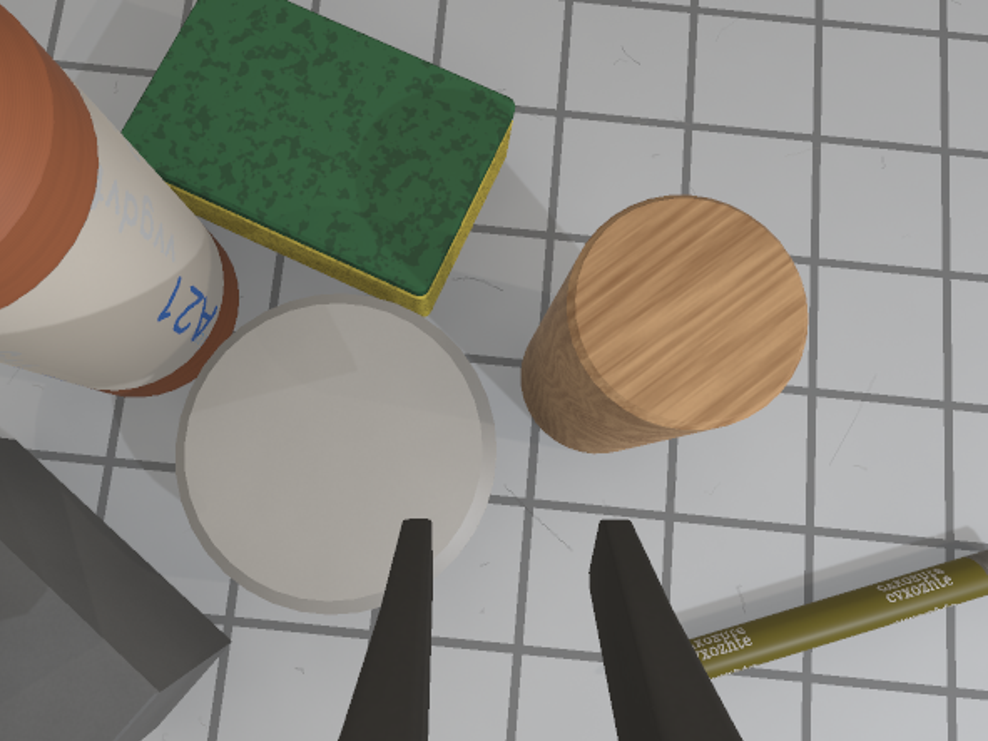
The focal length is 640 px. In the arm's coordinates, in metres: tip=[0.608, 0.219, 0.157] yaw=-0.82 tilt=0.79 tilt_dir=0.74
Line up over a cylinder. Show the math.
Cylinder: at (666, 328)
Where the gripper would land, going straight down: (481, 522)
Offset right in the picture: about 0.032 m
Offset up in the picture: about 0.041 m
Picture right, in the arm's axes = (cos(yaw), sin(yaw)) = (cos(-0.82), sin(-0.82)) = (0.682, -0.731)
Picture up, in the arm's axes = (-sin(yaw), cos(yaw)) = (0.731, 0.682)
Move = offset right * picture right + offset up * picture up = 0.032 * (0.682, -0.731) + 0.041 * (0.731, 0.682) = (0.052, 0.005) m
New position = tip + move = (0.608, 0.219) + (0.052, 0.005) = (0.660, 0.224) m
Length of the move = sqrt(0.052^2 + 0.005^2) = 0.052 m
Lined up to begin with (within 0.02 m)? 0.052 >= 0.02, so no
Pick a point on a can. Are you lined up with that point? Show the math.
Can: at (333, 450)
Where the gripper would land, going straight down: (481, 522)
Offset right in the picture: about -0.040 m
Offset up in the picture: about 0.020 m
Picture right, in the arm's axes = (cos(yaw), sin(yaw)) = (cos(-0.82), sin(-0.82)) = (0.682, -0.731)
Picture up, in the arm's axes = (-sin(yaw), cos(yaw)) = (0.731, 0.682)
Move = offset right * picture right + offset up * picture up = -0.040 * (0.682, -0.731) + 0.020 * (0.731, 0.682) = (-0.013, 0.043) m
New position = tip + move = (0.608, 0.219) + (-0.013, 0.043) = (0.595, 0.262) m
Length of the move = sqrt((-0.013)^2 + 0.043^2) = 0.045 m
Lined up (within 0.02 m)? 0.045 >= 0.02, so no
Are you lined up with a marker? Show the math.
Marker: at (843, 616)
Where the gripper would land, going straight down: (481, 522)
Offset right in the picture: about 0.103 m
Offset up in the picture: about -0.025 m
Picture right, in the arm's axes = (cos(yaw), sin(yaw)) = (cos(-0.82), sin(-0.82)) = (0.682, -0.731)
Picture up, in the arm's axes = (-sin(yaw), cos(yaw)) = (0.731, 0.682)
Move = offset right * picture right + offset up * picture up = 0.103 * (0.682, -0.731) + (-0.025) * (0.731, 0.682) = (0.052, -0.092) m
New position = tip + move = (0.608, 0.219) + (0.052, -0.092) = (0.660, 0.127) m
Length of the move = sqrt(0.052^2 + (-0.092)^2) = 0.106 m
Lined up (within 0.02 m)? 0.106 >= 0.02, so no
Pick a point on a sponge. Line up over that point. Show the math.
Sponge: at (323, 144)
Where the gripper would land, going straight down: (481, 522)
Offset right in the picture: about -0.047 m
Offset up in the picture: about 0.108 m
Picture right, in the arm's axes = (cos(yaw), sin(yaw)) = (cos(-0.82), sin(-0.82)) = (0.682, -0.731)
Picture up, in the arm's axes = (-sin(yaw), cos(yaw)) = (0.731, 0.682)
Move = offset right * picture right + offset up * picture up = -0.047 * (0.682, -0.731) + 0.108 * (0.731, 0.682) = (0.047, 0.108) m
New position = tip + move = (0.608, 0.219) + (0.047, 0.108) = (0.655, 0.327) m
Length of the move = sqrt(0.047^2 + 0.108^2) = 0.118 m
Lined up to begin with (within 0.02 m)? 0.118 >= 0.02, so no
